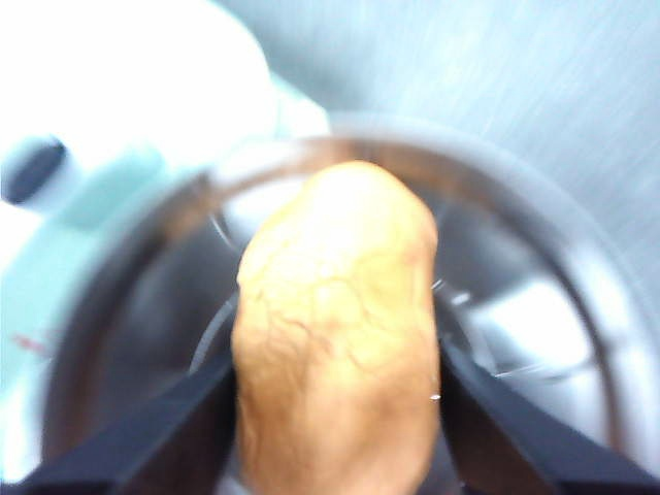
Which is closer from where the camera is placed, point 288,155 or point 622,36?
point 288,155

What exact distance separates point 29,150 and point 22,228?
0.029m

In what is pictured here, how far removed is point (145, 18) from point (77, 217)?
3.24 inches

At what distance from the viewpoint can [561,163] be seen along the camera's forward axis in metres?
0.267

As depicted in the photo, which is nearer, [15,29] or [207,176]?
[207,176]

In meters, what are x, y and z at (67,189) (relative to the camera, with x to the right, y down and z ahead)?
(-0.077, -0.016, 0.132)

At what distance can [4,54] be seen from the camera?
172 millimetres

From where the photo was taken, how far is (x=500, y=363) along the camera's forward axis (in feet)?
0.481

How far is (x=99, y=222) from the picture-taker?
159 mm

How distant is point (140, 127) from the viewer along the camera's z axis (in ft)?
0.549

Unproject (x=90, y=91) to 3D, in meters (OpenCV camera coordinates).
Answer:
(-0.088, -0.055, 0.165)

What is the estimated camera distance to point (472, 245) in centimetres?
12.8

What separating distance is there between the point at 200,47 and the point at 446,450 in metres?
0.168

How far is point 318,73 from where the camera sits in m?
0.272

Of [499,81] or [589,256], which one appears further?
[499,81]

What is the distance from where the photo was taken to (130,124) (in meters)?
0.164

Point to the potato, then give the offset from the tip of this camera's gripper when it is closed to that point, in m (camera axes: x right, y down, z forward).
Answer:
[335,341], offset (-0.002, -0.011, -0.034)

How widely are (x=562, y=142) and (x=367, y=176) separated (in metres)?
0.208
